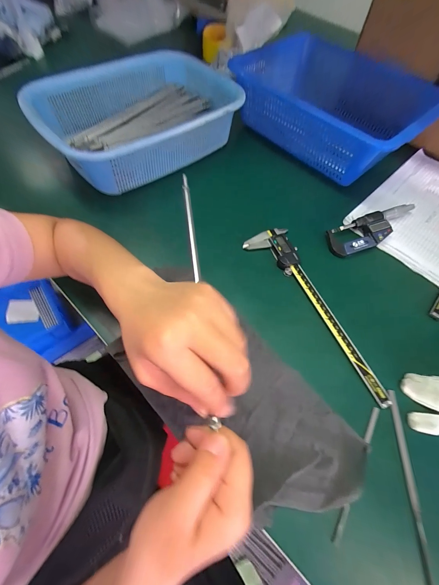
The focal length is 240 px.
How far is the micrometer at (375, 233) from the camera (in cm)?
40.6
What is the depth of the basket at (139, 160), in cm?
43.8
